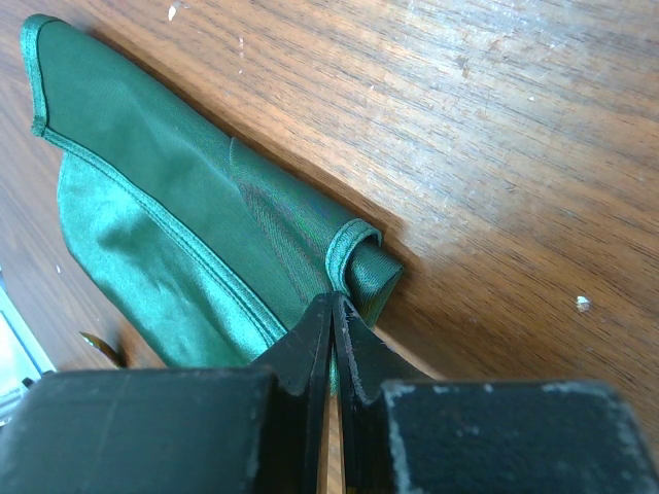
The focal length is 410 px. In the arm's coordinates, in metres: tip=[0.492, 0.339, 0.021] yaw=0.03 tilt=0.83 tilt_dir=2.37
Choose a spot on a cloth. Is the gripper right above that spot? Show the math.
Cloth: pixel (209, 244)
Where the gripper would land: (347, 294)
Error right in the picture ≈ -0.080 m
Error up in the picture ≈ 0.006 m
Picture right, in the arm's axes = (cos(yaw), sin(yaw)) = (cos(0.03), sin(0.03)) = (1.000, 0.030)
Picture up, in the arm's axes = (-sin(yaw), cos(yaw)) = (-0.030, 1.000)
Move = error right × picture right + error up × picture up = -0.080 × (1.000, 0.030) + 0.006 × (-0.030, 1.000) = (-0.080, 0.004) m
Target = tip + move = (0.492, 0.339) + (-0.080, 0.004) = (0.412, 0.343) m
Distance to move = √((-0.080)² + 0.004²) = 0.080 m
Lined up (within 0.02 m)? 0.080 ≥ 0.02, so no
